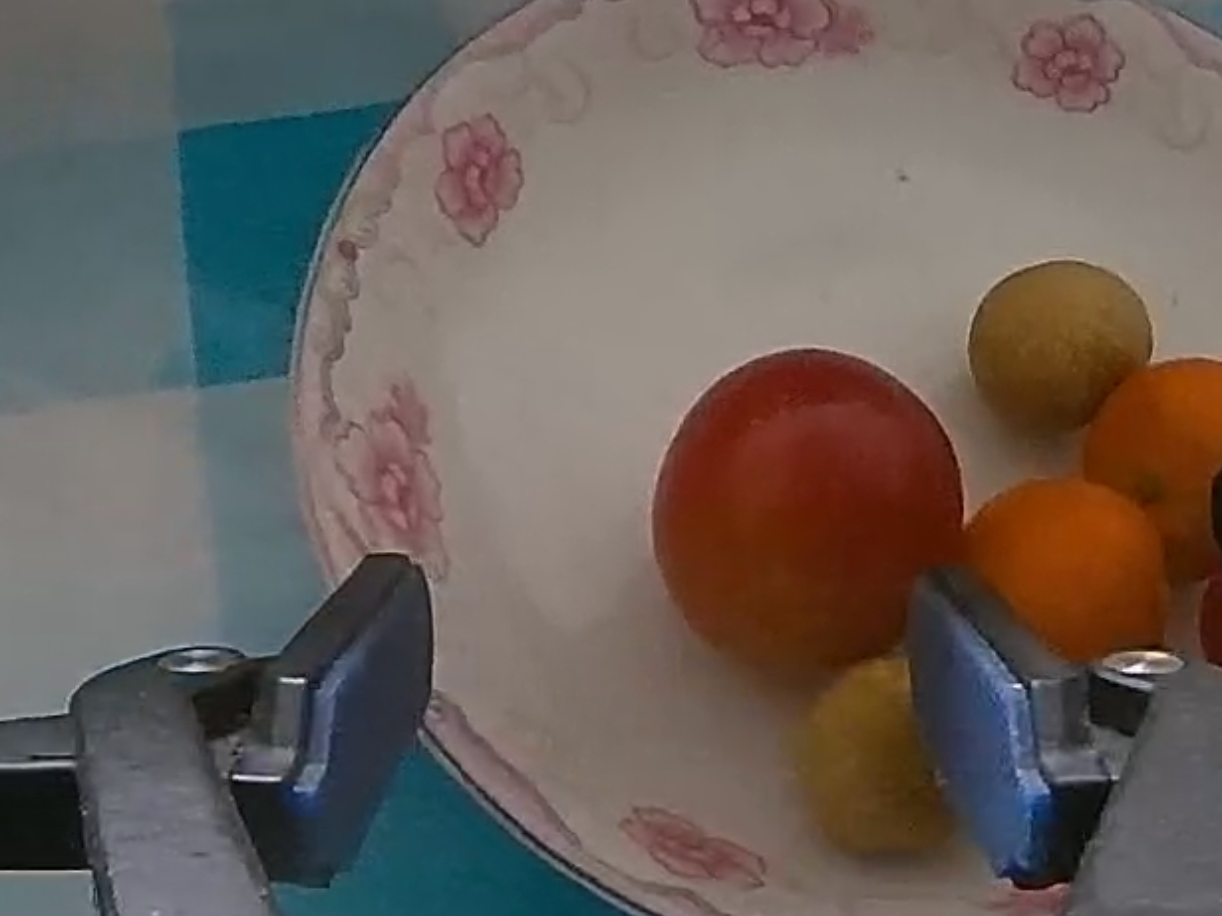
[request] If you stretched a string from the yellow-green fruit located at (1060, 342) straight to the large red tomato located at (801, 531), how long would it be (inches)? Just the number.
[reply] 2
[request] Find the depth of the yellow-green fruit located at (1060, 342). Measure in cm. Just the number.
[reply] 22
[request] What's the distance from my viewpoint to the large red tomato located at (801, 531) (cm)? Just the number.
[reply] 18
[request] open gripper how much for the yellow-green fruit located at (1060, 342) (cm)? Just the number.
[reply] 3
